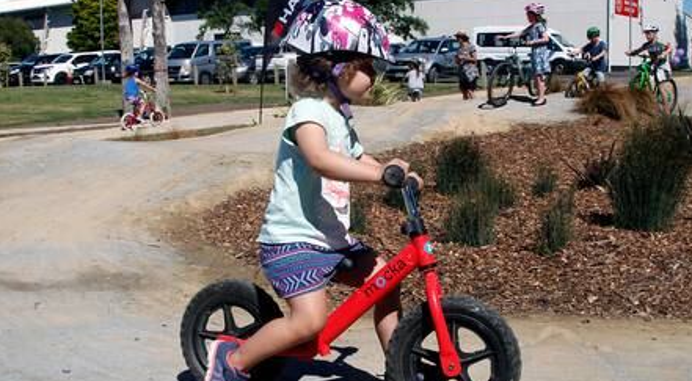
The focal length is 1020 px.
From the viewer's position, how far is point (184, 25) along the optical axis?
241 ft

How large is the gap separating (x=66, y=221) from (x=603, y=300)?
4.46 metres

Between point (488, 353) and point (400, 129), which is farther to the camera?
point (400, 129)

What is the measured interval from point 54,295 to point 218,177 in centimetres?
353

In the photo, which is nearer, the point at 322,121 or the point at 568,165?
the point at 322,121

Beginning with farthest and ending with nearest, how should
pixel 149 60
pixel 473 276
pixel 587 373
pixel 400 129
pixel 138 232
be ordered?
pixel 149 60
pixel 400 129
pixel 138 232
pixel 473 276
pixel 587 373

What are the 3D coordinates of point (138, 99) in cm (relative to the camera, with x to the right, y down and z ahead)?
(-370, -162, 1811)

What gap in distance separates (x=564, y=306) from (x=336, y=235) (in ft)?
7.44

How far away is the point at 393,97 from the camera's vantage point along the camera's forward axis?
749 inches

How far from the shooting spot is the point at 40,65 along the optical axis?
2006 inches

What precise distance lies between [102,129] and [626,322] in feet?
45.4

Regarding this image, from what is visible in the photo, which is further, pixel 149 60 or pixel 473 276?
pixel 149 60

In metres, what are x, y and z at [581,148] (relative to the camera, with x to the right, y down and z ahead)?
(2.56, -0.46, 11.09)

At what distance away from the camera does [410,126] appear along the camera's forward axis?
43.5ft

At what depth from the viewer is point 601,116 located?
1347 cm

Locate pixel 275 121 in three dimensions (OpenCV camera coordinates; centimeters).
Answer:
(-103, -101, 1483)

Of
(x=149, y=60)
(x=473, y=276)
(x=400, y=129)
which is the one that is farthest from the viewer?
(x=149, y=60)

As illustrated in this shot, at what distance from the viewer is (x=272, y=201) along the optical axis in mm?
4024

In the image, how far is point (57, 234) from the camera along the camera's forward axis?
7.86 meters

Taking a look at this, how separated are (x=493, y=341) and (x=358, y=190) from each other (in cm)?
514

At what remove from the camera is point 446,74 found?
37117mm

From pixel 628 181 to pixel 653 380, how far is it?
266 centimetres

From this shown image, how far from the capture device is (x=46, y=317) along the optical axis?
5.76m
